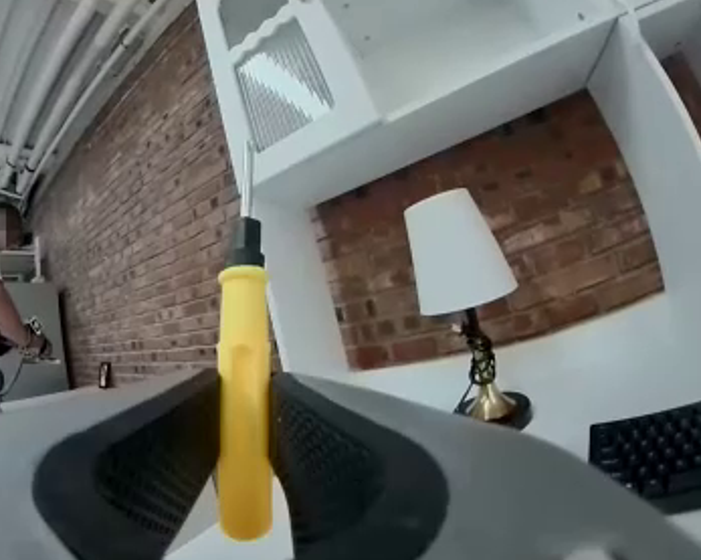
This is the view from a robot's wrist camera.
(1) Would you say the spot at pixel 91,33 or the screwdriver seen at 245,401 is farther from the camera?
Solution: spot at pixel 91,33
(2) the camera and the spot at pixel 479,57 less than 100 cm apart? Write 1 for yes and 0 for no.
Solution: 1
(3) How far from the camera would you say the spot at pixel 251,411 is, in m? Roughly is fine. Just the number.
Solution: 0.11
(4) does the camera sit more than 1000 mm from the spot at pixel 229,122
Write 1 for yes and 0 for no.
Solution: 0
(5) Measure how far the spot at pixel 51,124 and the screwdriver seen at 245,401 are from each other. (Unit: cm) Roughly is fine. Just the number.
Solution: 238
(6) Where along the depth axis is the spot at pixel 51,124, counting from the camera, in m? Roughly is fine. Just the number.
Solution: 1.18
